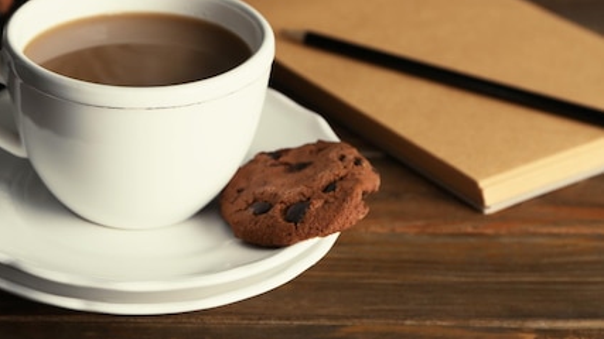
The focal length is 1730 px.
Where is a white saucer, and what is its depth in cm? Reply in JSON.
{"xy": [105, 294], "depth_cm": 56.1}
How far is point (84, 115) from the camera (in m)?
0.57
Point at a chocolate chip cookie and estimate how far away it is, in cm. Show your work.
Position in the image: (299, 194)
Opposite edges: (221, 213), (378, 174)
Size in pixels = √((378 − 221)² + (213 − 174)²) = 162 px
True size ≈ 5.5 cm
Distance from the camera = focal length × true size ÷ size in pixels = 1730 × 5.5 ÷ 162 = 58.7 cm
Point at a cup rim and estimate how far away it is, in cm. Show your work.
Position in the image: (137, 93)
Opposite edges: (4, 45), (273, 51)
Size in pixels = √((273 − 4)² + (51 − 45)²) = 269 px
True size ≈ 9.0 cm
Distance from the camera = focal length × true size ÷ size in pixels = 1730 × 9.0 ÷ 269 = 57.9 cm
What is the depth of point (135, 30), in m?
0.64
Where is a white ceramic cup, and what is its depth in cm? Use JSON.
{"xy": [119, 123], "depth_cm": 57.1}
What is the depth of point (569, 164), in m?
0.66
